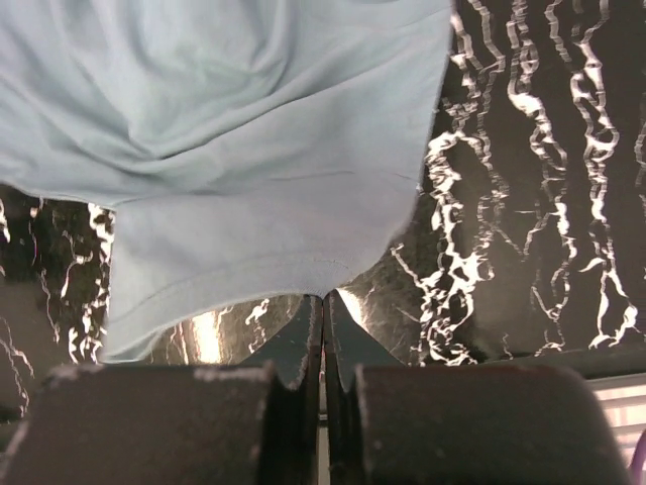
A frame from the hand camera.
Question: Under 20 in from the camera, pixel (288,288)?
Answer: Yep.

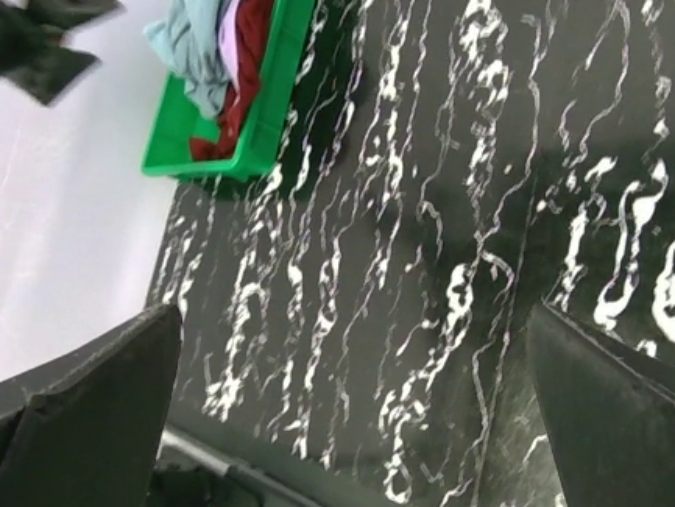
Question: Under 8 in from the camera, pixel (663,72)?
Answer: Nope.

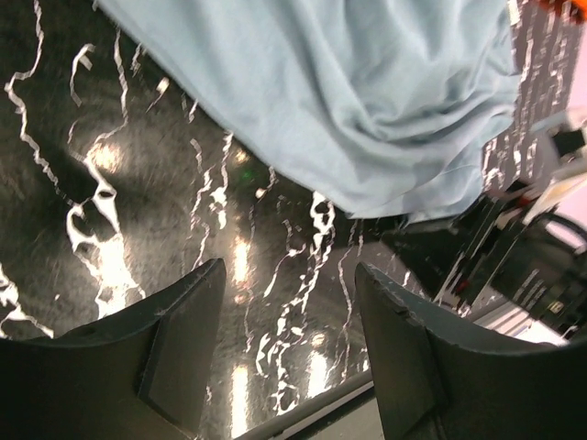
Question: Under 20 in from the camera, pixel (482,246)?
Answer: Yep.

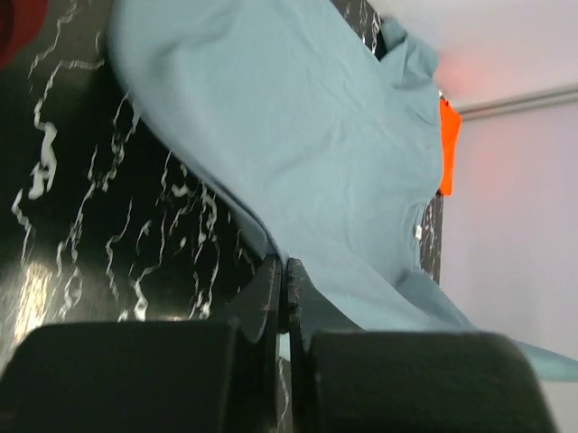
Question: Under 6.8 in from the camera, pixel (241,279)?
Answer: Nope.

